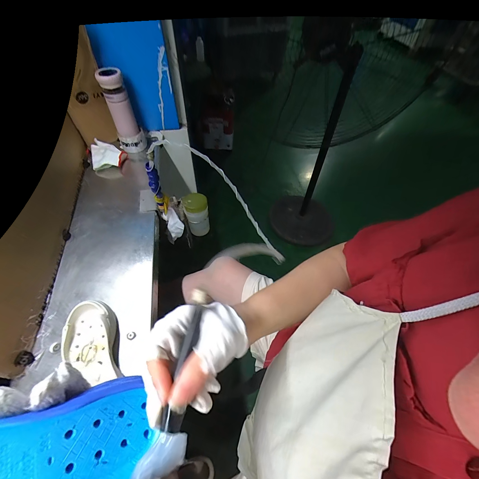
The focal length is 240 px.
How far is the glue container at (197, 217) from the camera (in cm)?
78.4
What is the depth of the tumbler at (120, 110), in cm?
76.3
